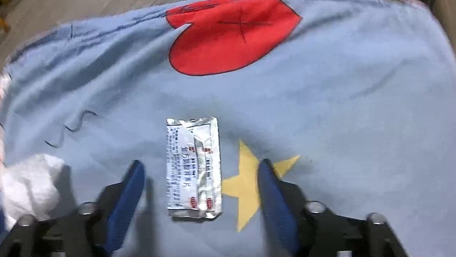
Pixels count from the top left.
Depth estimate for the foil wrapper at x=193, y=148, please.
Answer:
It's about 12.8 centimetres away.
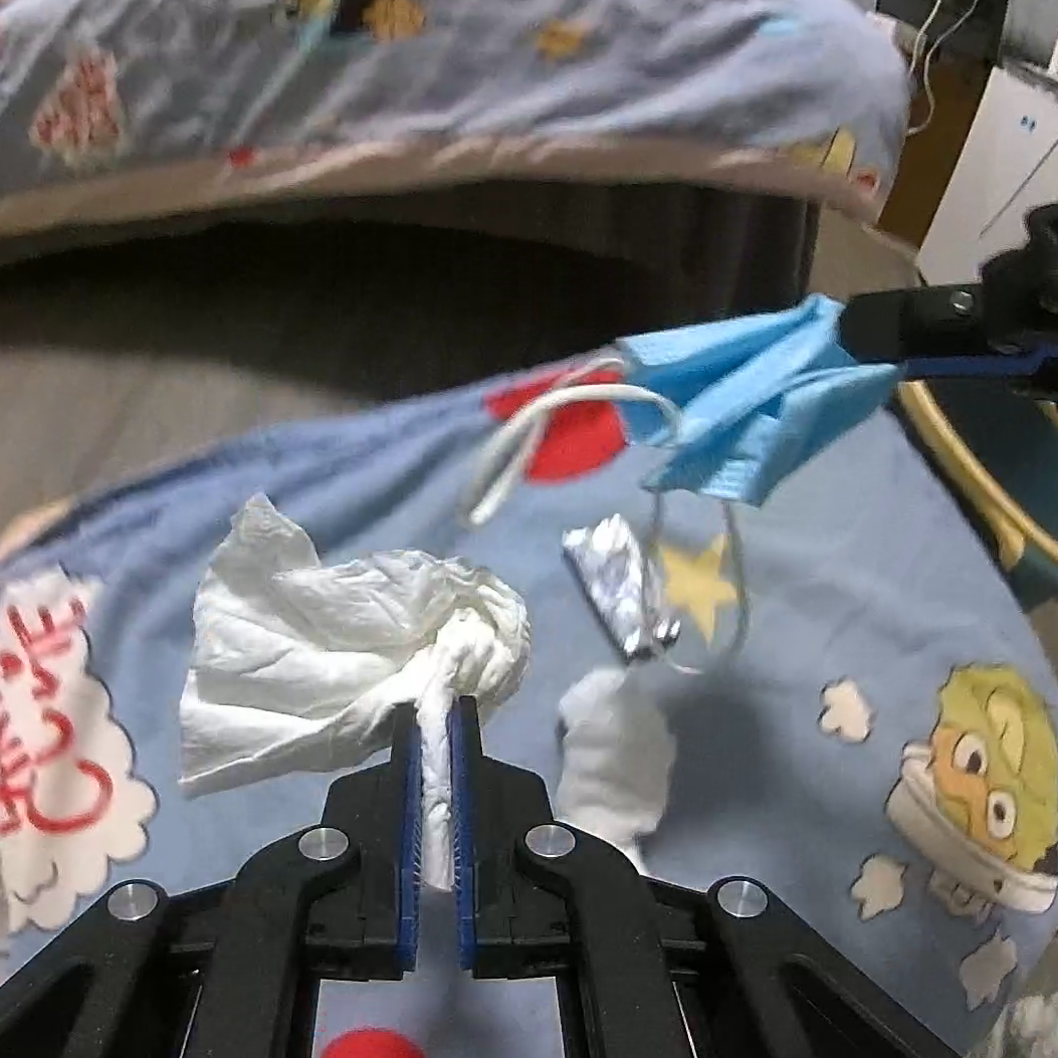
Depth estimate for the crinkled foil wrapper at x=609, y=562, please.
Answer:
It's about 25.4 centimetres away.
